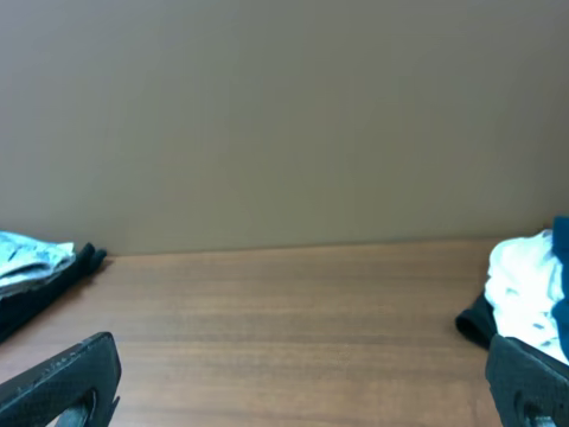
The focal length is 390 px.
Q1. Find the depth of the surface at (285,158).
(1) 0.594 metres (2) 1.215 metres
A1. 1

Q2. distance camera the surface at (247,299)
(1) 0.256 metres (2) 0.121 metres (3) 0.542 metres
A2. 3

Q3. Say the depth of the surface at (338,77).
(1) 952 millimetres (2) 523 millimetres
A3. 2

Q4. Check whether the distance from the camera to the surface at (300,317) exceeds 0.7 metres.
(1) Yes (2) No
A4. 2

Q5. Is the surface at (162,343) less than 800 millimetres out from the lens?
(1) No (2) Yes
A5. 2

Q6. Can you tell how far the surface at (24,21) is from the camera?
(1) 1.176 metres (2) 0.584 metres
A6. 2

